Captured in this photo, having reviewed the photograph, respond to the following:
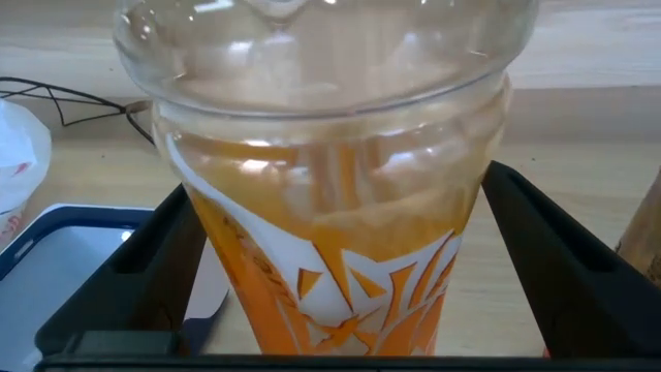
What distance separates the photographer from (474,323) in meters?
0.182

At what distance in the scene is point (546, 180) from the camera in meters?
0.273

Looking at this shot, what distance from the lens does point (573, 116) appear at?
34.4 cm

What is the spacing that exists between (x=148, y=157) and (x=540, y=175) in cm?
39.2

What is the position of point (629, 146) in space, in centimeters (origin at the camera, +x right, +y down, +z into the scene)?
(26.7, -3.6, 29.8)

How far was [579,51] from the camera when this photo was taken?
0.379 metres

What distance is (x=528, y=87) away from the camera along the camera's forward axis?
399 mm

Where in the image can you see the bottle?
(331, 207)

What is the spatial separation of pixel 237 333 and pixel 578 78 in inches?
18.05

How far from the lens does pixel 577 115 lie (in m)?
0.345

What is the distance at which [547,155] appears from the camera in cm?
29.8

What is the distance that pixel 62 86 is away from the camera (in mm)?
545

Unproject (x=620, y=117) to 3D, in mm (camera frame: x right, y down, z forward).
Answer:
(291, -70, 335)

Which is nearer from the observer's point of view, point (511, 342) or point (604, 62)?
point (511, 342)

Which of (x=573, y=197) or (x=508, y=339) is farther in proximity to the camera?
(x=573, y=197)

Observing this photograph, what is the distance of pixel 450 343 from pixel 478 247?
0.237 ft

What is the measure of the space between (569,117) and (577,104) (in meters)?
0.033

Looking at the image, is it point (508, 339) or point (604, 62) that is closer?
point (508, 339)
